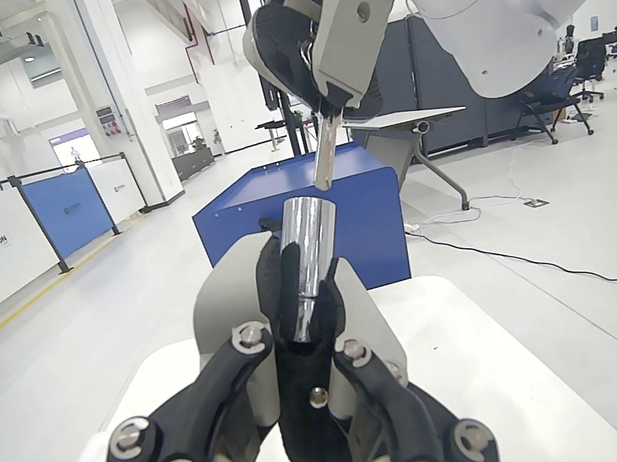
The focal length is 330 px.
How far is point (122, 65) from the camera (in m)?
4.927
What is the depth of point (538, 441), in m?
0.306
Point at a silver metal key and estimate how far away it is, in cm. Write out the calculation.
Location: (325, 154)
Endpoints: (321, 189), (331, 115)
Span in the image = √((331 - 321)² + (189 - 115)²) = 75 px
Physical span ≈ 2.9 cm
Distance = focal length · physical span / span in the image = 330 · 2.9 / 75 = 12.8 cm
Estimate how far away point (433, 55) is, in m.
3.567
